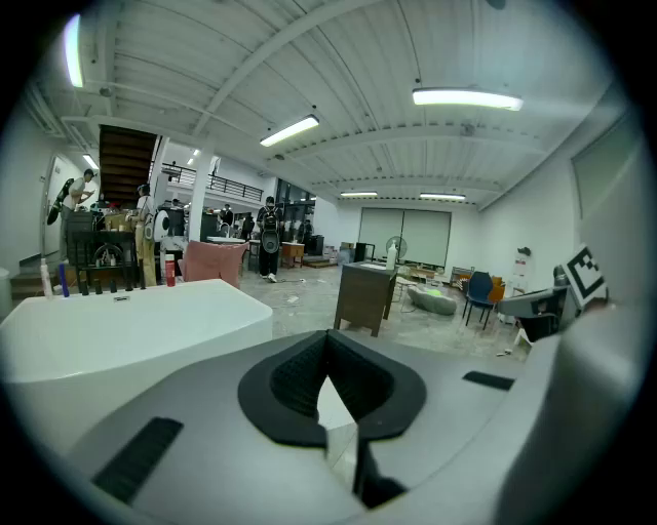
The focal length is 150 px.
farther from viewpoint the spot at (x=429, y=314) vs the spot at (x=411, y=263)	the spot at (x=411, y=263)
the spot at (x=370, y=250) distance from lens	5.61m
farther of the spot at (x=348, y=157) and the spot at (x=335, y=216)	the spot at (x=335, y=216)
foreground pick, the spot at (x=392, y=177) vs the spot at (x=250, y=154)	the spot at (x=250, y=154)
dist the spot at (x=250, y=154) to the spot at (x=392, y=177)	3.57m
